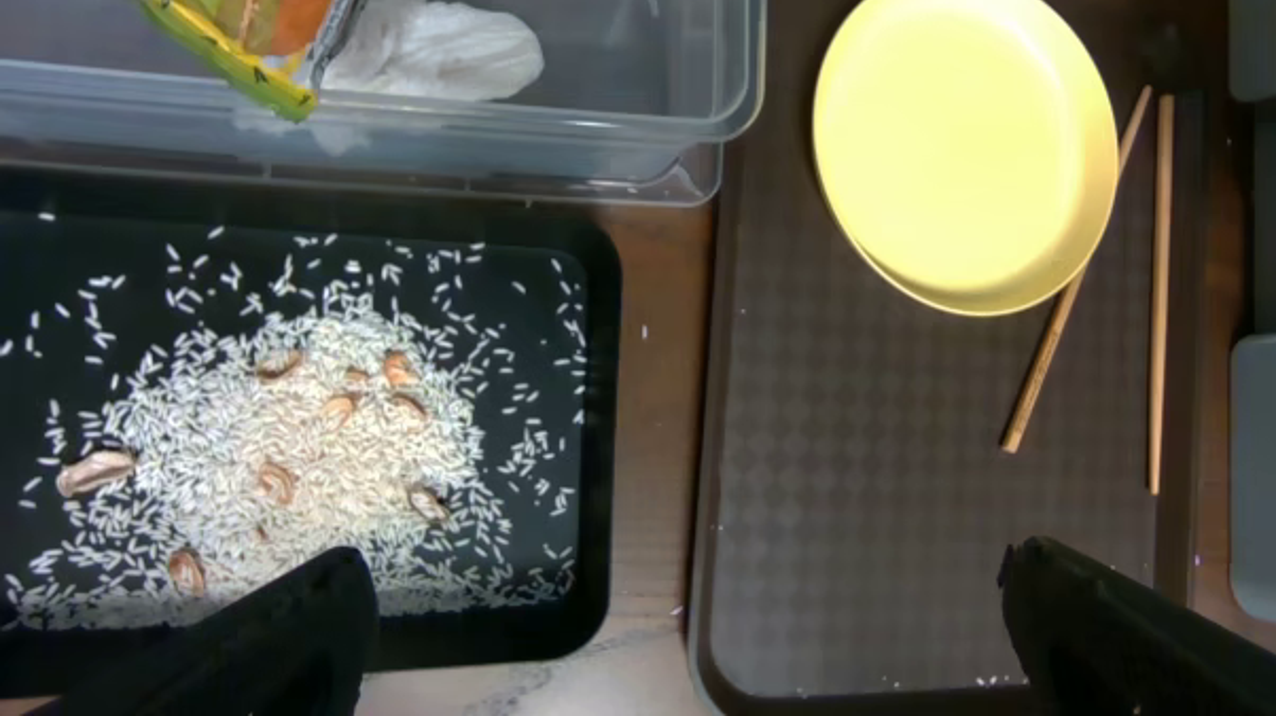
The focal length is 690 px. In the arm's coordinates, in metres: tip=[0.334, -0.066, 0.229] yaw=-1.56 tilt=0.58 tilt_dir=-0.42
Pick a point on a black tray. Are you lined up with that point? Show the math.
Black tray: at (119, 215)
Where the gripper would land: (548, 437)
Error right in the image ≈ -0.178 m
Error up in the image ≈ 0.094 m
Image right, in the arm's axes = (cos(yaw), sin(yaw)) = (cos(-1.56), sin(-1.56)) = (0.011, -1.000)
Image up, in the arm's axes = (-sin(yaw), cos(yaw)) = (1.000, 0.011)
Move = error right × image right + error up × image up = -0.178 × (0.011, -1.000) + 0.094 × (1.000, 0.011) = (0.092, 0.179) m
New position = tip + move = (0.334, -0.066) + (0.092, 0.179) = (0.426, 0.113) m
Distance to move = √(0.092² + 0.179²) = 0.201 m
Lined up (within 0.02 m)? 0.201 ≥ 0.02, so no
